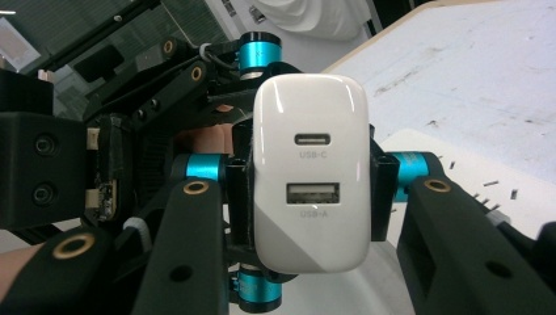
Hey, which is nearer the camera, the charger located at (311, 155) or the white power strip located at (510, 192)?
The charger
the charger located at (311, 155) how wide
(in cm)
3.3 cm
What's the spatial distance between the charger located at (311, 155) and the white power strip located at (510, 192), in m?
0.149 m
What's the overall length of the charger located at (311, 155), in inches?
2.2 in
